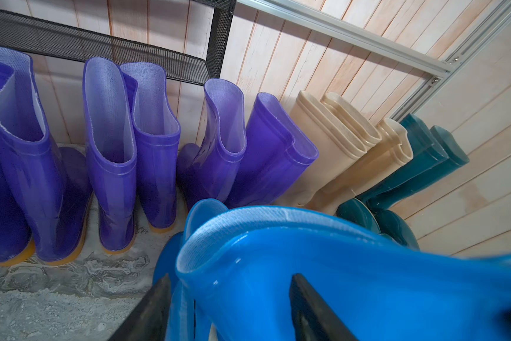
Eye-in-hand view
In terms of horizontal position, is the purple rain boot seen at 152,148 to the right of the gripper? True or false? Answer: false
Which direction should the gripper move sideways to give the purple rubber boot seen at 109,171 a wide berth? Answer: right
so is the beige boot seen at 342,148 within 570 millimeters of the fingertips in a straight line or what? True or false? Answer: true
